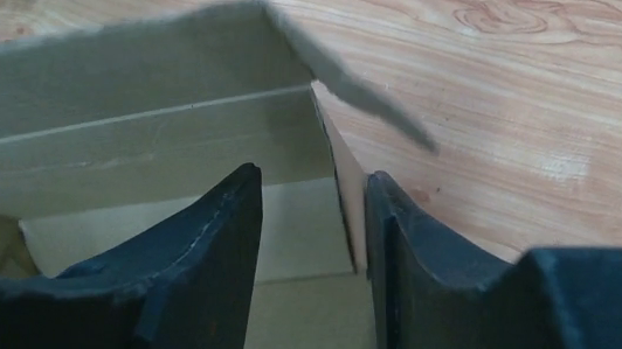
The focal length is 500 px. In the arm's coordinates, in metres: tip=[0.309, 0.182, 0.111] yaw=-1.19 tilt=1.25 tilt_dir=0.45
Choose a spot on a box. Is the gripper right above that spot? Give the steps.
Box: at (54, 137)
Spot straight below the gripper: (363, 226)
Error right in the image ≈ -0.069 m
Error up in the image ≈ 0.008 m
Image right, in the arm's axes = (cos(yaw), sin(yaw)) = (cos(-1.19), sin(-1.19)) = (0.372, -0.928)
Image up, in the arm's axes = (-sin(yaw), cos(yaw)) = (0.928, 0.372)
Move = error right × image right + error up × image up = -0.069 × (0.372, -0.928) + 0.008 × (0.928, 0.372) = (-0.018, 0.067) m
Goal = tip + move = (0.309, 0.182) + (-0.018, 0.067) = (0.291, 0.249) m
Length of the move = √((-0.018)² + 0.067²) = 0.069 m
Lined up (within 0.02 m)? 0.069 ≥ 0.02, so no
